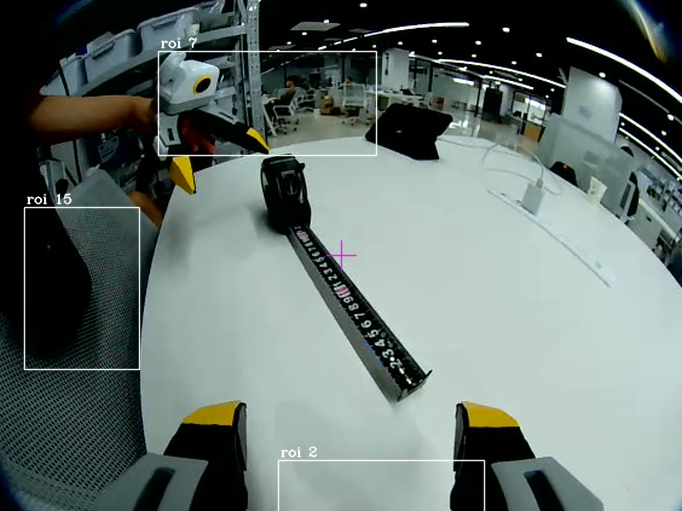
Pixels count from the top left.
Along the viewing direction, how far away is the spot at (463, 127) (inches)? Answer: Maybe 148.1 inches.
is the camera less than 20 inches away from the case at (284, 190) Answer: yes
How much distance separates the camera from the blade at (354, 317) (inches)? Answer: It's 7.9 inches away.
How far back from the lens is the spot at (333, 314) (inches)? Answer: 8.4 inches.
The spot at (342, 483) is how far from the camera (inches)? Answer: Close to 4.3 inches.
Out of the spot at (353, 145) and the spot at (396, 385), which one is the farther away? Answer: I'd go with the spot at (353, 145).
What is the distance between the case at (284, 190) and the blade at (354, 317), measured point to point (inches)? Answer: Somewhere around 6.7 inches.
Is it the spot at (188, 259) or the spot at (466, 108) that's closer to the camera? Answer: The spot at (188, 259) is closer to the camera.
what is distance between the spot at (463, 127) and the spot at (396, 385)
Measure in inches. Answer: It's about 189.7 inches.
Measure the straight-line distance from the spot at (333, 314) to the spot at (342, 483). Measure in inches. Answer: Just about 5.4 inches.
